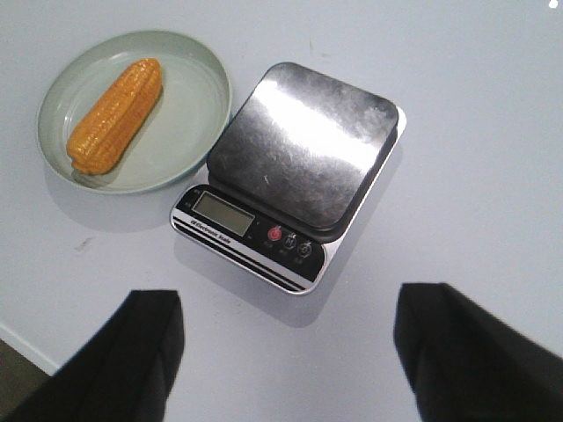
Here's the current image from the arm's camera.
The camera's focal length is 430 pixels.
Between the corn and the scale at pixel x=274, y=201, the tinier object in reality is the corn.
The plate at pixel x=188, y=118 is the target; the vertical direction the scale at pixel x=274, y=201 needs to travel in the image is up.
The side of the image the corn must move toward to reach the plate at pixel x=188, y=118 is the right.
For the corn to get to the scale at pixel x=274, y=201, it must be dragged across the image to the right.
